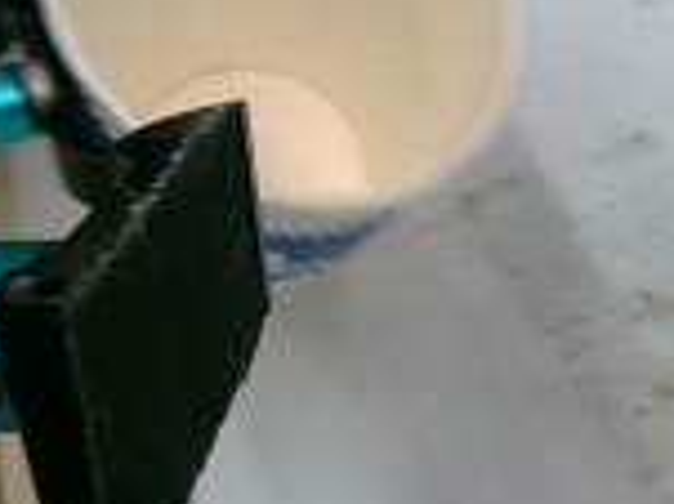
[request] Is the held cup near (283, 15) nearer the camera than the surface at (337, 318), or is it the reverse? Reply in plain English.
[reply] In the comparison between the held cup near (283, 15) and the surface at (337, 318), the closer to the camera is the held cup near (283, 15).
[request] Is the surface at (631, 194) nearer the camera than the surface at (564, 439), or is it the reverse? Reply in plain English.
[reply] In the comparison between the surface at (631, 194) and the surface at (564, 439), the closer to the camera is the surface at (564, 439).
[request] Is the surface at (582, 336) nearer the camera than the surface at (60, 367), or is it the reverse? Reply in plain English.
[reply] In the comparison between the surface at (582, 336) and the surface at (60, 367), the closer to the camera is the surface at (60, 367).
[request] Has the surface at (640, 341) got more than 0.1 m of space between it and the camera? Answer yes or no.
[reply] yes
[request] What is the distance between the surface at (493, 336) and the held cup near (283, 15), measured point to point? Reply in plain English.
[reply] The vector from the surface at (493, 336) to the held cup near (283, 15) has a length of 0.128 m.
[request] camera to the surface at (493, 336) distance pls
Reply in plain English.
[reply] From the viewpoint of this photo, the surface at (493, 336) is 0.288 m away.
